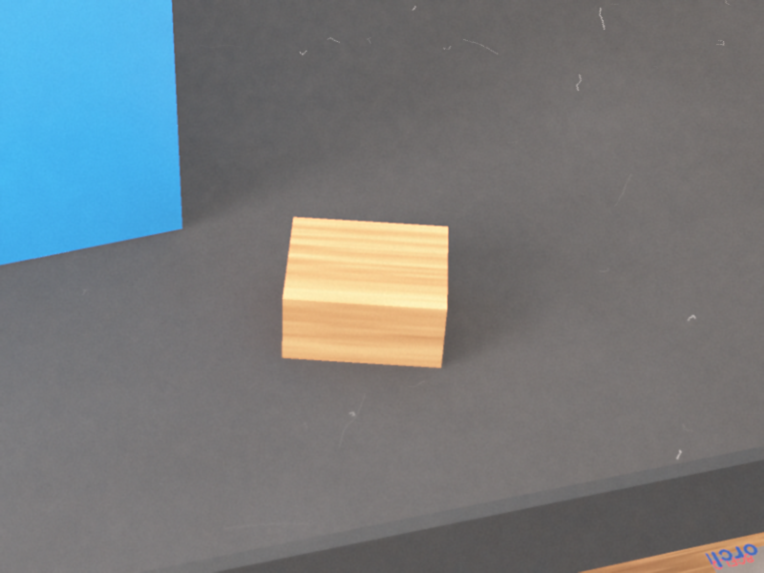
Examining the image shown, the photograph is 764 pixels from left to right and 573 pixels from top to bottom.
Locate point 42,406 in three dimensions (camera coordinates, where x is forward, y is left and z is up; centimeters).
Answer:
(32.7, 7.2, -2.5)

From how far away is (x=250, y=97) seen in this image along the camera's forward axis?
41.7cm

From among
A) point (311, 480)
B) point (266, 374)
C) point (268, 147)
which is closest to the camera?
point (311, 480)

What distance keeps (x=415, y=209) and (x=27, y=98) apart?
10.1 centimetres

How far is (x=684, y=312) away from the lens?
0.359m

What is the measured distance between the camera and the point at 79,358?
338 millimetres

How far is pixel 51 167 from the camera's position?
34.7 centimetres

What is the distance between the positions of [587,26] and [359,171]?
0.100 meters

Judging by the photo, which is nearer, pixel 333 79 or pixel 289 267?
pixel 289 267

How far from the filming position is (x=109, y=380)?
1.094ft

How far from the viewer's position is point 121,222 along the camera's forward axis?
36.5cm

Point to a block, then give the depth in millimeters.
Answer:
(366, 292), 333 millimeters

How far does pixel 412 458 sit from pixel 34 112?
111 millimetres

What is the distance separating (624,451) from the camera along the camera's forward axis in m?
0.325

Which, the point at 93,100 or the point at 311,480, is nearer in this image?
the point at 311,480

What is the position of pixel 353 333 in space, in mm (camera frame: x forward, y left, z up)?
(336, 6, -10)

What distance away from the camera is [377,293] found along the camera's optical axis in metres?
0.333

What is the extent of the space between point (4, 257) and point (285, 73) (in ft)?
0.345
